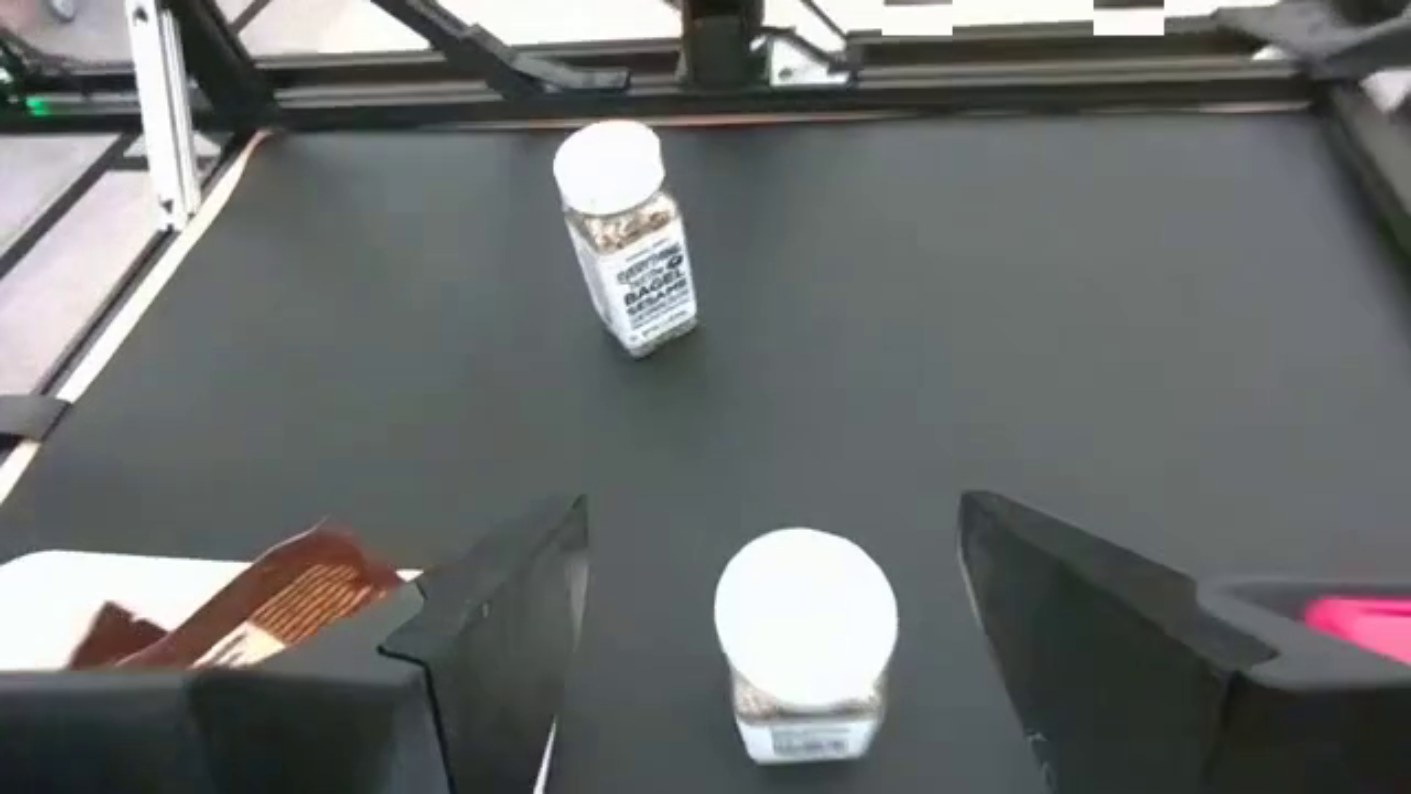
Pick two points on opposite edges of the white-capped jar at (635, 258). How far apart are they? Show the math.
Physical size ≈ 11.0 cm
Edges: (594, 123), (661, 343)
Size in the image = √((661 − 594)² + (343 − 123)²) = 230 px
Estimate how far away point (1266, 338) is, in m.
0.342
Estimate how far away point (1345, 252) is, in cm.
36.8
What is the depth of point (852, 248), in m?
0.406
